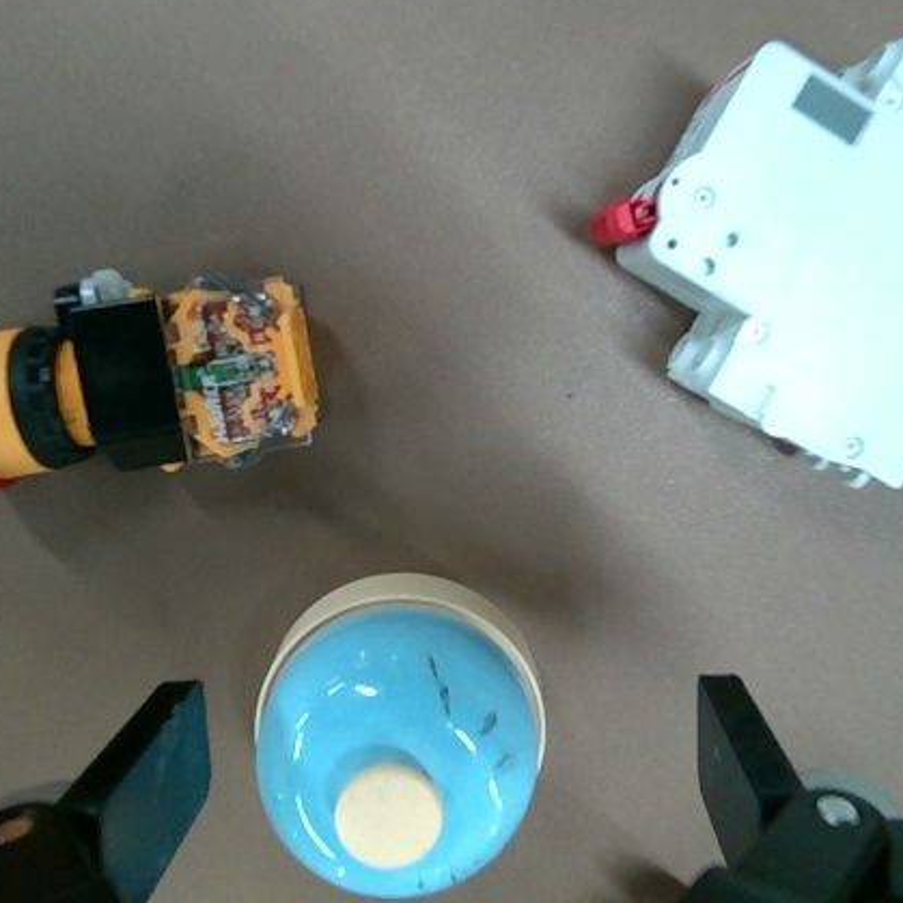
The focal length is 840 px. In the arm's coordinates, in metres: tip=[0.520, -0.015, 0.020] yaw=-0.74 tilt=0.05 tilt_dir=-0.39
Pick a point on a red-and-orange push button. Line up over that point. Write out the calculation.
Red-and-orange push button: pixel (82, 391)
Going straight down, the gripper lands at: (452, 692)
Gap right in the picture ~ -0.066 m
Gap up in the picture ~ 0.060 m
Picture right, in the arm's axes = (cos(yaw), sin(yaw)) = (cos(-0.74), sin(-0.74)) = (0.738, -0.674)
Picture up, in the arm's axes = (-sin(yaw), cos(yaw)) = (0.674, 0.738)
Move = gap right * picture right + gap up * picture up = -0.066 * (0.738, -0.674) + 0.060 * (0.674, 0.738) = (-0.008, 0.089) m
Goal = tip + move = (0.520, -0.015) + (-0.008, 0.089) = (0.512, 0.074) m
Distance to move = sqrt((-0.008)**2 + 0.089**2) = 0.089 m
Lined up to begin with (within 0.02 m)? 0.089 >= 0.02, so no
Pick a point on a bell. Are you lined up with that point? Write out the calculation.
Bell: pixel (399, 753)
Going straight down, the gripper lands at: (452, 692)
Gap right in the picture ~ -0.010 m
Gap up in the picture ~ -0.007 m
Picture right, in the arm's axes = (cos(yaw), sin(yaw)) = (cos(-0.74), sin(-0.74)) = (0.738, -0.674)
Picture up, in the arm's axes = (-sin(yaw), cos(yaw)) = (0.674, 0.738)
Move = gap right * picture right + gap up * picture up = -0.010 * (0.738, -0.674) + (-0.007) * (0.674, 0.738) = (-0.012, 0.002) m
Goal = tip + move = (0.520, -0.015) + (-0.012, 0.002) = (0.508, -0.013) m
Distance to move = sqrt((-0.012)**2 + 0.002**2) = 0.012 m
Lined up (within 0.02 m)? 0.012 < 0.02, so yes
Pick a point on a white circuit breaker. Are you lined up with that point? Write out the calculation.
White circuit breaker: pixel (863, 251)
Going straight down, the gripper lands at: (452, 692)
Gap right in the picture ~ 0.077 m
Gap up in the picture ~ 0.085 m
Picture right, in the arm's axes = (cos(yaw), sin(yaw)) = (cos(-0.74), sin(-0.74)) = (0.738, -0.674)
Picture up, in the arm's axes = (-sin(yaw), cos(yaw)) = (0.674, 0.738)
Move = gap right * picture right + gap up * picture up = 0.077 * (0.738, -0.674) + 0.085 * (0.674, 0.738) = (0.114, 0.011) m
Goal = tip + move = (0.520, -0.015) + (0.114, 0.011) = (0.634, -0.004) m
Distance to move = sqrt(0.114**2 + 0.011**2) = 0.115 m
Lined up (within 0.02 m)? 0.115 >= 0.02, so no
